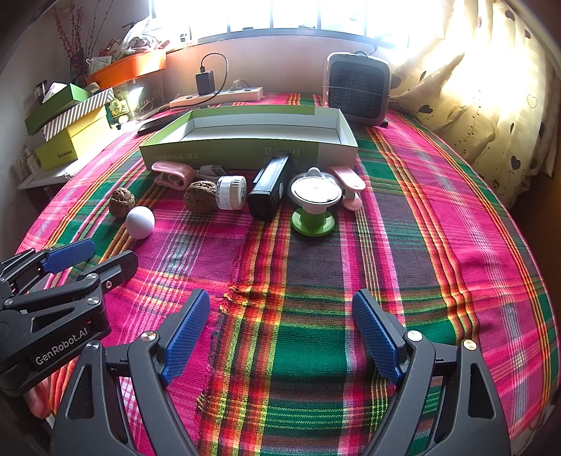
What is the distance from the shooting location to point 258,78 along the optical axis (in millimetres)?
538

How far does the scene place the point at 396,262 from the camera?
13.7cm

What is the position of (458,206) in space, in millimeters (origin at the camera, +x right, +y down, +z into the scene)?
(207, -34, 184)

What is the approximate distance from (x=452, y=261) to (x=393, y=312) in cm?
8.0

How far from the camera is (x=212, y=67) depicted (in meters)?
0.517

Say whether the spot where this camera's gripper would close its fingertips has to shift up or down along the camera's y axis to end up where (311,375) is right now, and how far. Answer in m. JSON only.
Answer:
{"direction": "down", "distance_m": 0.033}

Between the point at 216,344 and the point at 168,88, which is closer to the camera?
the point at 216,344

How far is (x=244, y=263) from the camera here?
13.9 cm

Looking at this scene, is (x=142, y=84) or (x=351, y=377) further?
(x=142, y=84)

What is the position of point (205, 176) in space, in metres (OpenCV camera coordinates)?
(-0.072, -0.058, 0.198)

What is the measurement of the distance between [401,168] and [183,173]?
0.248m

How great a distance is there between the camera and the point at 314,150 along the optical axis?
19.0 cm

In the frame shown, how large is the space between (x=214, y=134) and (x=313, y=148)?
0.178 metres

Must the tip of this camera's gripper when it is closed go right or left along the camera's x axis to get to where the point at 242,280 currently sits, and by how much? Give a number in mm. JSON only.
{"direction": "left", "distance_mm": 24}

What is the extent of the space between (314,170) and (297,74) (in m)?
0.555

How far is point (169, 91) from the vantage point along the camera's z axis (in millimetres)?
568

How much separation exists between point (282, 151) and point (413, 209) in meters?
0.137

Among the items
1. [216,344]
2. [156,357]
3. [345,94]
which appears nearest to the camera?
[156,357]

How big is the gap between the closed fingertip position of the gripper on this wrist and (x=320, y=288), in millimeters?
25

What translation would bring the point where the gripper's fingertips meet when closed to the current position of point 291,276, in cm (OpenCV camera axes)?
(0.7, -1.1, 0.3)

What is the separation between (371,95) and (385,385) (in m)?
0.384

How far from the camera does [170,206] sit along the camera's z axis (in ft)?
0.593

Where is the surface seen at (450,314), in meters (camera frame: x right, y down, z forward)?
(0.115, 0.053, 0.104)

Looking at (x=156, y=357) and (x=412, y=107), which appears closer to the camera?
(x=156, y=357)

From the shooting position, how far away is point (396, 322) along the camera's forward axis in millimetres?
76

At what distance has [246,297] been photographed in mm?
122

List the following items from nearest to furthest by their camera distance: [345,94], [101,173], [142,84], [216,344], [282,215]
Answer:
[216,344], [282,215], [101,173], [345,94], [142,84]
